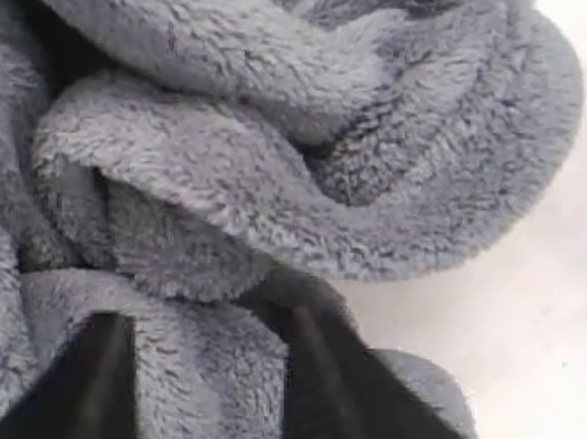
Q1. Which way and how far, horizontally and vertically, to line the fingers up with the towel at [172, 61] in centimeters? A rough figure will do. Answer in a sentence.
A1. You point straight at the towel at [172, 61] after moving 1 cm left and 4 cm up.

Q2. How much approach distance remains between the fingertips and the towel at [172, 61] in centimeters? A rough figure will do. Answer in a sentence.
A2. In the pointing direction, the distance still to close between the jaws and the towel at [172, 61] is 4 cm.

